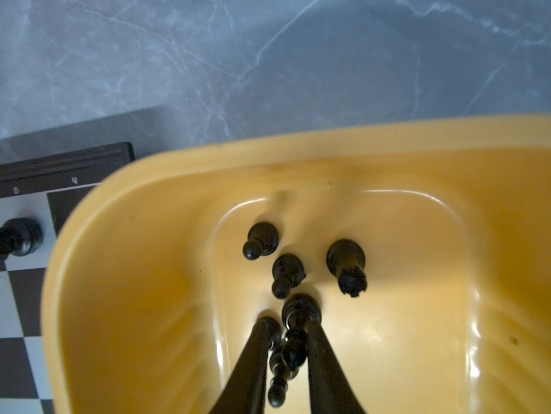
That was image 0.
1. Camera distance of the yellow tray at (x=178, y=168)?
5.4 cm.
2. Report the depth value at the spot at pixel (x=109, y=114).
Maybe 13.0 cm.
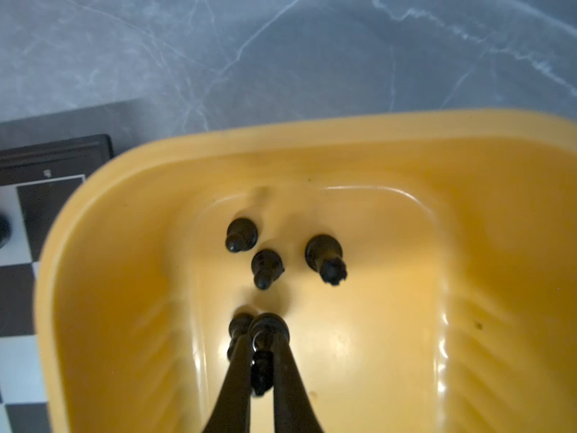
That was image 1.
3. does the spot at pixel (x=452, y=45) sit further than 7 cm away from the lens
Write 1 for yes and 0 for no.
1
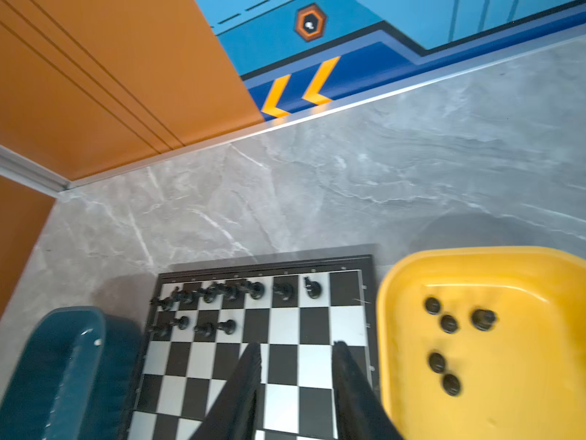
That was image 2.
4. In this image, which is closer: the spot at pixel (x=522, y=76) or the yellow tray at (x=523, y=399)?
That's the yellow tray at (x=523, y=399).
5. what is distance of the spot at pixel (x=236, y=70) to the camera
I'd say 40.1 cm.
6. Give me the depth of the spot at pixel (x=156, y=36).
35.7 cm from the camera.
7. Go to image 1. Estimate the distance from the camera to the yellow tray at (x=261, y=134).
It's about 5.6 cm away.
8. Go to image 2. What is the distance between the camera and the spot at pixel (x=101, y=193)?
Depth: 56.8 cm.
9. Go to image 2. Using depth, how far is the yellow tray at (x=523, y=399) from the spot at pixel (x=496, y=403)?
Somewhere around 2.1 cm.
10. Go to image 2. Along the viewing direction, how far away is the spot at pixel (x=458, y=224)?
Roughly 27.5 cm from the viewpoint.
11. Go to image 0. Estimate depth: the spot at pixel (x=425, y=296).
10.7 cm from the camera.
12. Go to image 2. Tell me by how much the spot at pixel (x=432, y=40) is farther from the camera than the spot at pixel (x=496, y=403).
About 14.7 cm further away.
